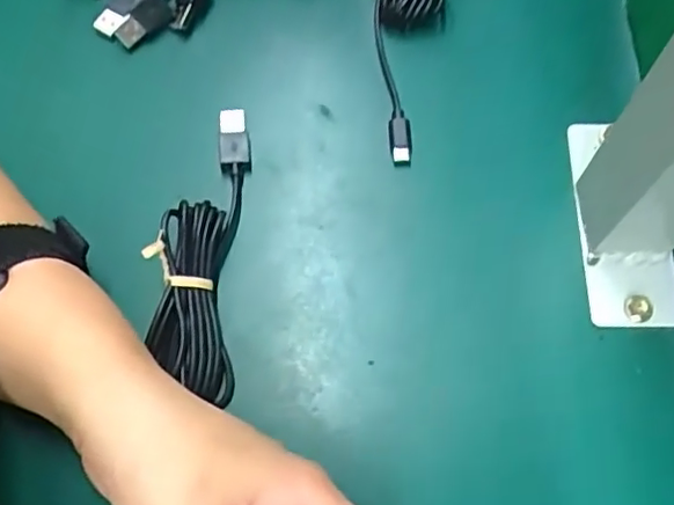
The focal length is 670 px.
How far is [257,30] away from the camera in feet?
1.11

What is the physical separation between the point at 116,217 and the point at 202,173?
0.270 ft

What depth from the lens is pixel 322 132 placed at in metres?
0.33

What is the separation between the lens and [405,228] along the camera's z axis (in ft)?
1.06

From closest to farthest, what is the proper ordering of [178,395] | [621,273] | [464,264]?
[178,395], [621,273], [464,264]

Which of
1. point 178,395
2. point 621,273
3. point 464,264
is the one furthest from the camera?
point 464,264

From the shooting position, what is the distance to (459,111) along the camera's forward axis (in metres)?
0.35

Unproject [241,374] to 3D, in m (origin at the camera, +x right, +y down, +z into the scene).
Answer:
(-0.041, 0.053, 0.290)

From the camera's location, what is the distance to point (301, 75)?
343 mm

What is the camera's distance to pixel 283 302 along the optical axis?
11.93 inches

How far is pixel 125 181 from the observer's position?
1.334ft

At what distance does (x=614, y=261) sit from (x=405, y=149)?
106mm

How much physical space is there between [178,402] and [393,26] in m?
0.22

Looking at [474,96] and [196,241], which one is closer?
[196,241]

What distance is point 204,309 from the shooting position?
29.0 cm

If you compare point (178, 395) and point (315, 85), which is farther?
point (315, 85)

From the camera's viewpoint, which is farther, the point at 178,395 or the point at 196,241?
the point at 196,241

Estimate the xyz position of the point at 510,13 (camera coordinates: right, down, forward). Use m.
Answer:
(0.096, -0.133, 0.374)

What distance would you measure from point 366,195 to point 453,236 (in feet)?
0.16

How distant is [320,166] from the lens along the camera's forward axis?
32.6cm

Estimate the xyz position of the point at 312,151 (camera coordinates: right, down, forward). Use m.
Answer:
(-0.012, -0.050, 0.329)

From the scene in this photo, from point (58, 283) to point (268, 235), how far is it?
101mm

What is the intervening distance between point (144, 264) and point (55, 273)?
0.18m
